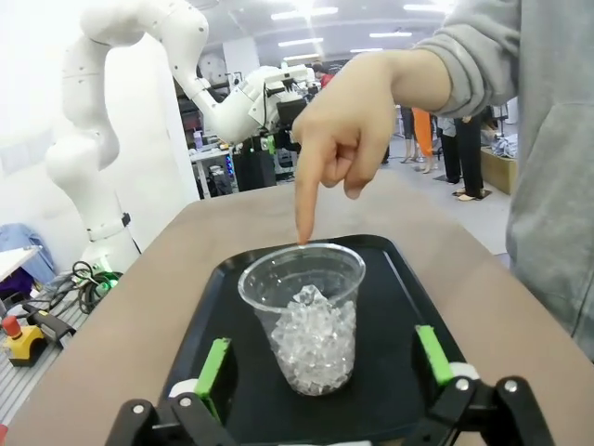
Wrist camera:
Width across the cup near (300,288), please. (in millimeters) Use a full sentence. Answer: For the cup near (300,288), the width is 71 mm.
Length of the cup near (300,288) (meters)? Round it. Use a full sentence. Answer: In the real world, the longest dimension of the cup near (300,288) is about 0.11 m.
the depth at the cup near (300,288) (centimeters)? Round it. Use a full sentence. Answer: The depth of the cup near (300,288) is 28 cm.
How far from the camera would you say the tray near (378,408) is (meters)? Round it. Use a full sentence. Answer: The distance from the camera to the tray near (378,408) is 0.23 m.
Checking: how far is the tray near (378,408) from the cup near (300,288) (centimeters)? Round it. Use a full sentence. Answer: The 3D distance between the tray near (378,408) and the cup near (300,288) comes to 12 cm.
